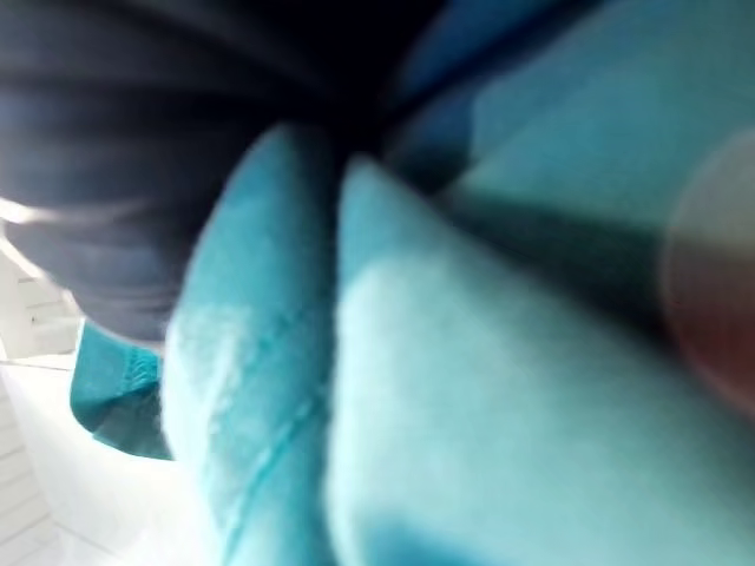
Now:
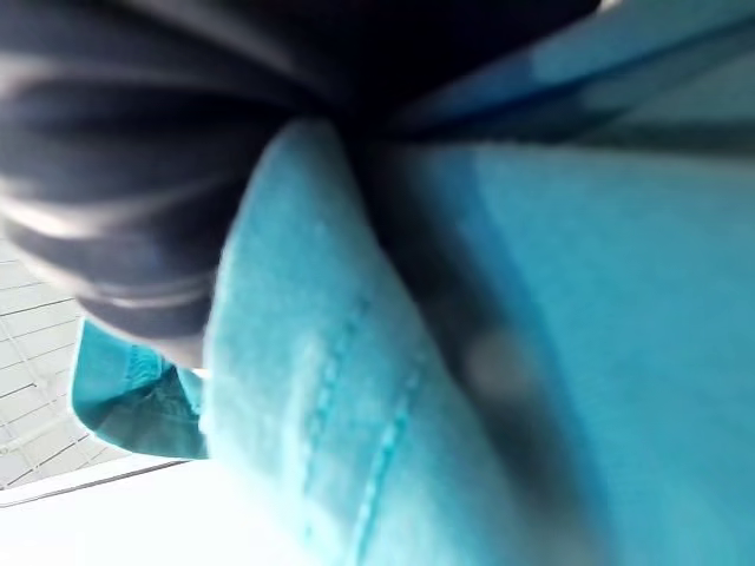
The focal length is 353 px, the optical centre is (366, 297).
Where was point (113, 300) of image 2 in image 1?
on the gripper
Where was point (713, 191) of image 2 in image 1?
out of view
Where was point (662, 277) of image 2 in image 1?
out of view
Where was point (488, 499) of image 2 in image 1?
out of view
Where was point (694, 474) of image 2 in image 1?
out of view
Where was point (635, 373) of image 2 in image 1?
out of view
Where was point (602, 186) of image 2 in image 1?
out of view
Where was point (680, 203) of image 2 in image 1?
out of view
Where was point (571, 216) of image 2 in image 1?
out of view
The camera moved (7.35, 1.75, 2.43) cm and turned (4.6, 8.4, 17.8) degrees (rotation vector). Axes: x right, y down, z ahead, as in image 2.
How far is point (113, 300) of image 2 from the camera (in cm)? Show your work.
Same point in image 1: it moves with the camera, so can't triangulate
Depth by eye: about 6.7 cm
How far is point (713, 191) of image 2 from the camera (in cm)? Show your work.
Same point in image 1: out of view, so can't triangulate
Depth by eye: about 3.7 cm
